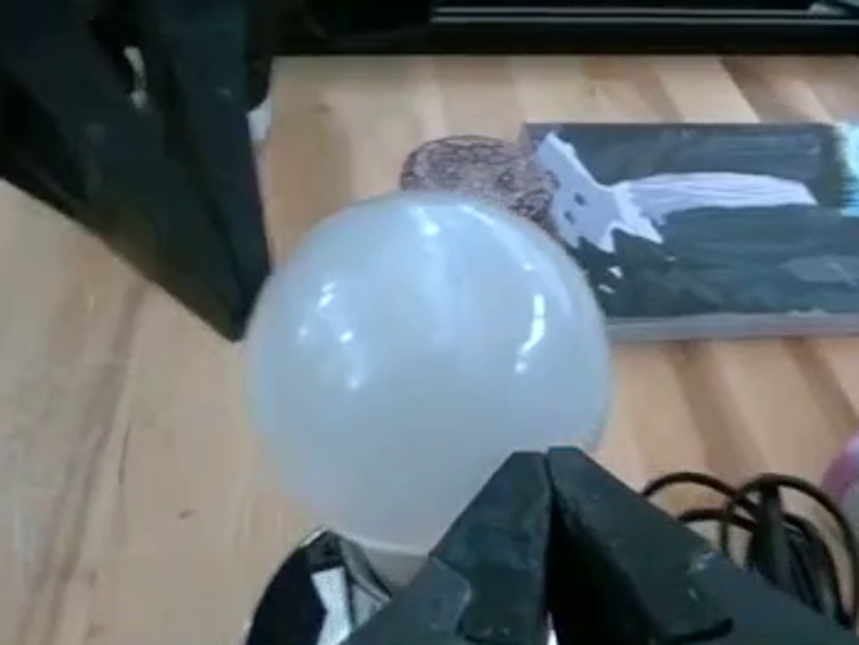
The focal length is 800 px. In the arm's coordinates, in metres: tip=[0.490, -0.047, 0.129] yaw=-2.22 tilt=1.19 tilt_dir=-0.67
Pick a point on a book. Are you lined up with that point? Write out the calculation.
Book: pixel (801, 230)
Where the gripper would land if lowered vertically: below the picture
Error right in the picture ≈ 0.141 m
Error up in the picture ≈ 0.230 m
Picture right, in the arm's axes = (cos(yaw), sin(yaw)) = (cos(-2.22), sin(-2.22)) = (-0.605, -0.797)
Picture up, in the arm's axes = (-sin(yaw), cos(yaw)) = (0.797, -0.605)
Move = error right × picture right + error up × picture up = 0.141 × (-0.605, -0.797) + 0.230 × (0.797, -0.605) = (0.098, -0.252) m
New position = tip + move = (0.490, -0.047) + (0.098, -0.252) = (0.588, -0.299) m
Length of the move = √(0.098² + (-0.252)²) = 0.270 m
Lined up (within 0.02 m)? 0.270 ≥ 0.02, so no
